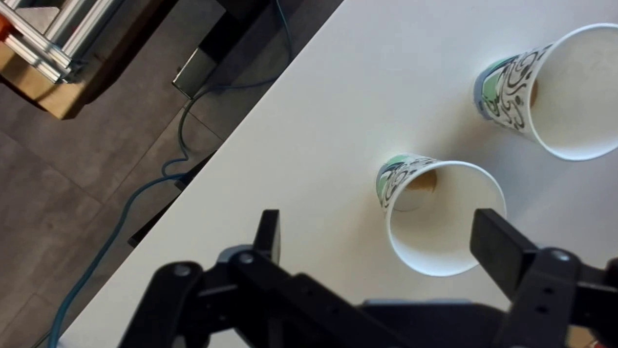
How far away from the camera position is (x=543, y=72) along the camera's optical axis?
12.74 inches

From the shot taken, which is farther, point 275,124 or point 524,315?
point 275,124

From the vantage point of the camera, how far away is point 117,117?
123.0 cm

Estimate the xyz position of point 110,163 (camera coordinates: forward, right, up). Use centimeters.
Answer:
(126.7, -70.1, 3.6)

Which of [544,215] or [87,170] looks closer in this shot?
[544,215]

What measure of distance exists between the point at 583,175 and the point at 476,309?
0.37 metres

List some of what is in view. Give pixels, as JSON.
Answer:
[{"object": "blue-green cable", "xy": [106, 247]}]

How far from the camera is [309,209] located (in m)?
0.38

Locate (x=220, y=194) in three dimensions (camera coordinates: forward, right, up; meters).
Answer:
(0.372, -0.092, -0.021)

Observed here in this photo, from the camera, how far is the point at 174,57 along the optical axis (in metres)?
1.18

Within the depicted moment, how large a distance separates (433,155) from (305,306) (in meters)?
0.31

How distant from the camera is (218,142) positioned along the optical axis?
4.077ft

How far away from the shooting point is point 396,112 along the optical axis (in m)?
0.35

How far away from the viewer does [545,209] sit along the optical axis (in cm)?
38.0

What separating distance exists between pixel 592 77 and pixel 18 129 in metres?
1.55

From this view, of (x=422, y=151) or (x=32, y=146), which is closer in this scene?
(x=422, y=151)

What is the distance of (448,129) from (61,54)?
450 mm

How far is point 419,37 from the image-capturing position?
33.5 cm
